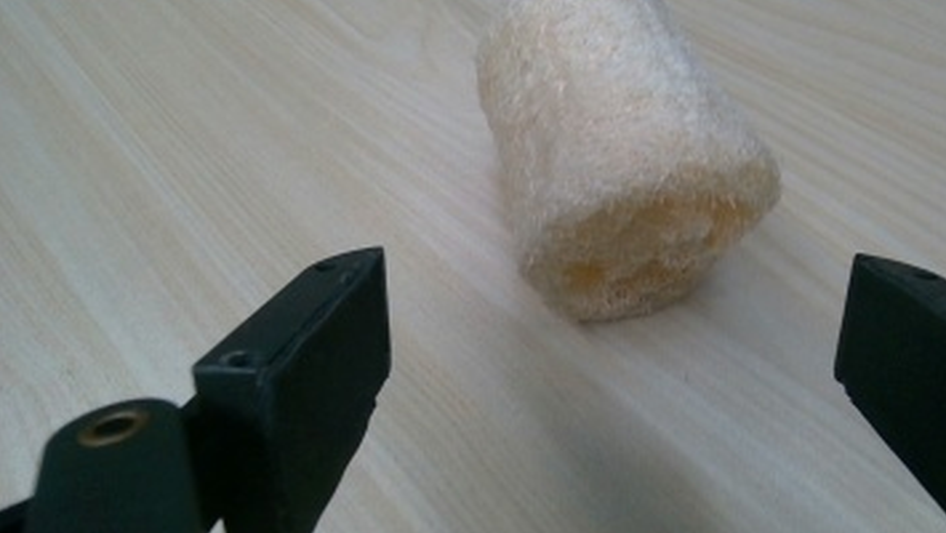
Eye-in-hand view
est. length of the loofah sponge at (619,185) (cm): 8.7
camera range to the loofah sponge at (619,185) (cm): 11.5
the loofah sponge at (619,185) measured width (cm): 5.6
